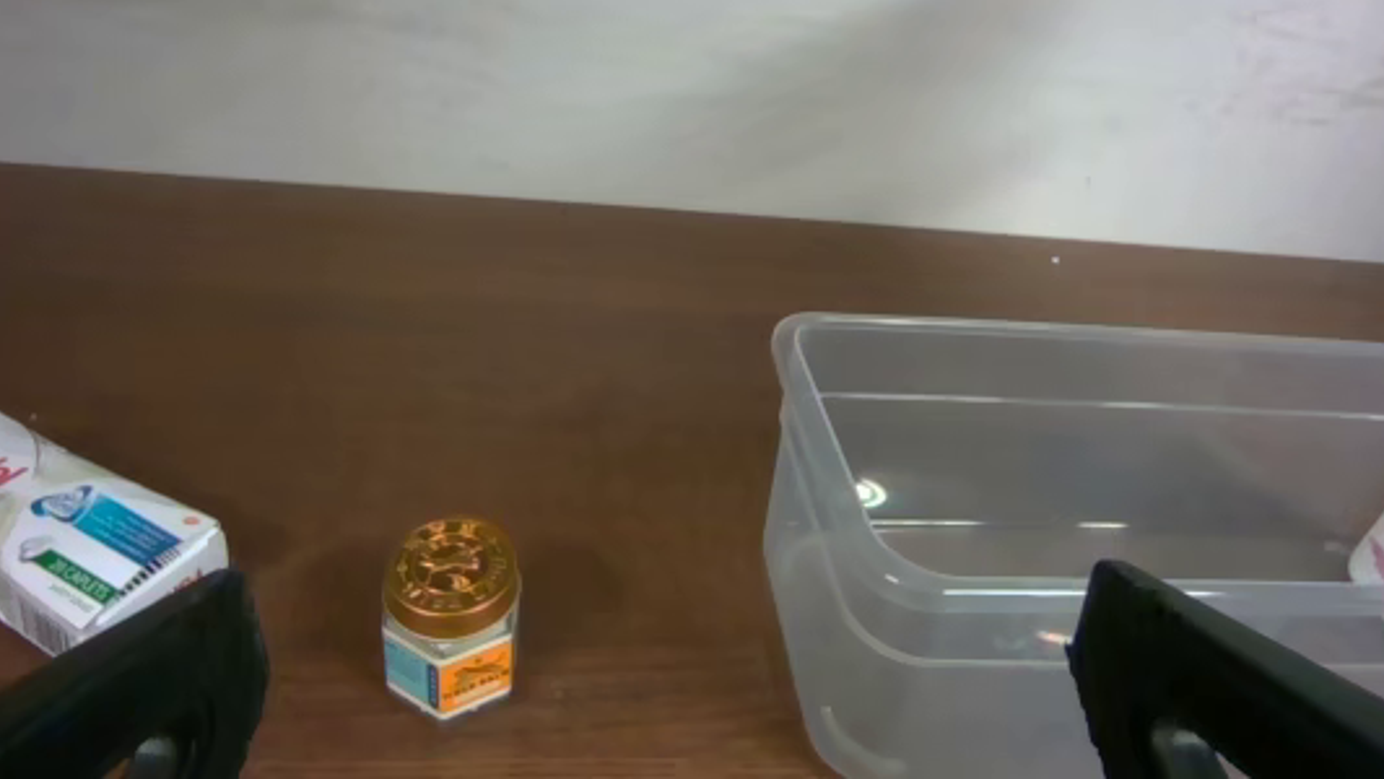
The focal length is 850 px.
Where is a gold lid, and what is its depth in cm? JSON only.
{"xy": [453, 572], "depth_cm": 24.5}
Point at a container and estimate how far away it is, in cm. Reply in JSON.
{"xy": [1042, 445], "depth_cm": 34.8}
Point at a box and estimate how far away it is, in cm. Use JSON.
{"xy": [66, 546], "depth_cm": 25.6}
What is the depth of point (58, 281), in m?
0.451
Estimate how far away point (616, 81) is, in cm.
58.7
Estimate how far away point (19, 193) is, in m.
0.535
